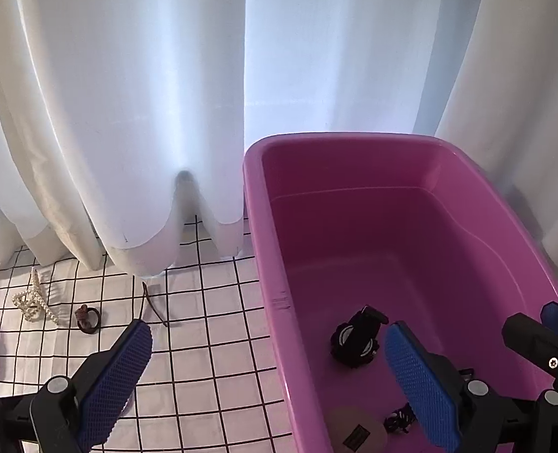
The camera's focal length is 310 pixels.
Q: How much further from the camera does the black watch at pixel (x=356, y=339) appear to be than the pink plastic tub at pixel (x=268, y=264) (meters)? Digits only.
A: 0.107
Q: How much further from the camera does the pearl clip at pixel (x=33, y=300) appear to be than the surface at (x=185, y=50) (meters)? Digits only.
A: 0.072
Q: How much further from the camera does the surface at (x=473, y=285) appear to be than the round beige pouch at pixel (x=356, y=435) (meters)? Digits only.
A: 0.059
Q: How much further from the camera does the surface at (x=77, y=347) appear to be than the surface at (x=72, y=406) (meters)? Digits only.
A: 0.240
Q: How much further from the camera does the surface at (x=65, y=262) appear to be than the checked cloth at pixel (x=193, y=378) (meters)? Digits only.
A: 0.077
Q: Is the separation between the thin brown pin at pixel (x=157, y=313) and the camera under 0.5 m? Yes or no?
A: Yes
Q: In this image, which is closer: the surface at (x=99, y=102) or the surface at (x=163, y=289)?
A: surface at (x=99, y=102)
